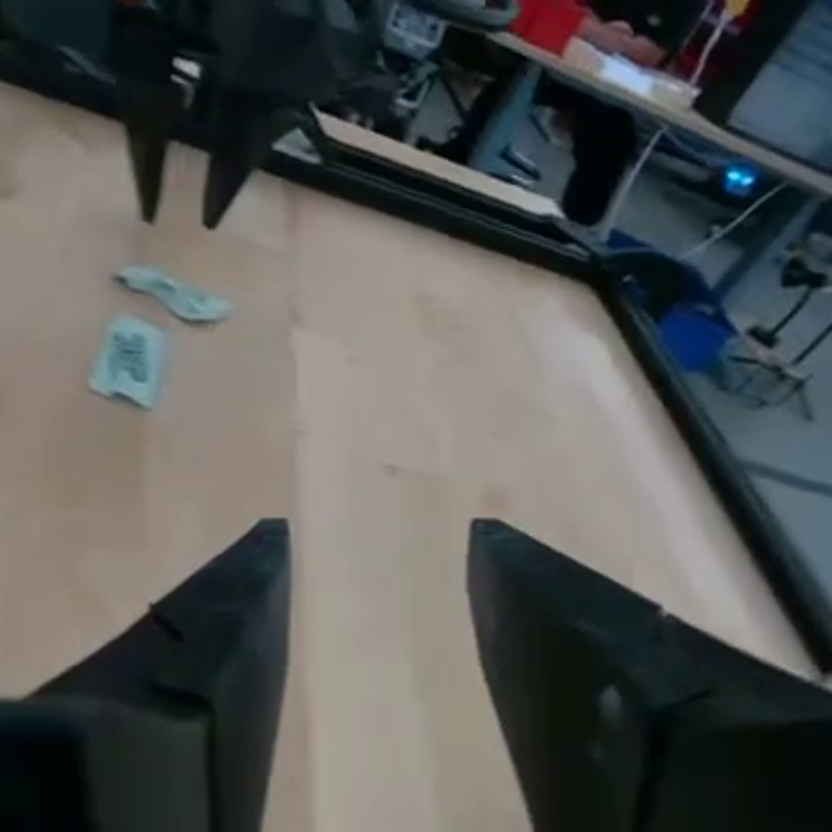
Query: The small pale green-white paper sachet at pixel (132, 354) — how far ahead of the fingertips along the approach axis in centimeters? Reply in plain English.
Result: About 27 cm.
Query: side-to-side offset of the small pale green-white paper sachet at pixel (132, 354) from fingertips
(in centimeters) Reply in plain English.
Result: Estimate: 10 cm left.
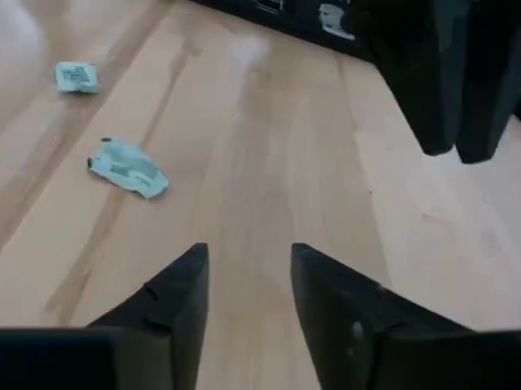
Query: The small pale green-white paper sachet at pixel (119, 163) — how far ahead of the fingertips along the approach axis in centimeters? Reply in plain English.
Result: About 13 cm.
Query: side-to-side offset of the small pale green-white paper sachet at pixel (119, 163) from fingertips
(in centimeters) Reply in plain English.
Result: Estimate: 7 cm left.
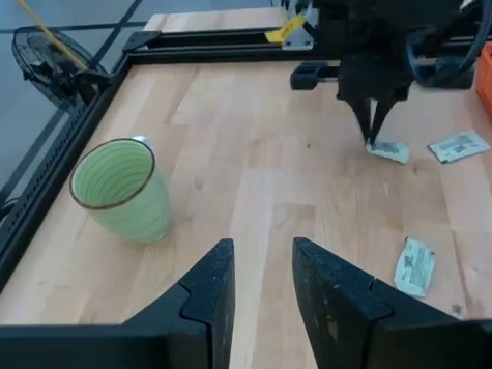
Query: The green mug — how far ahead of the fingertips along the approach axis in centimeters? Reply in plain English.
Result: About 24 cm.
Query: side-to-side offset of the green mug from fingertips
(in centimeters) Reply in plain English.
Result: Estimate: 15 cm left.
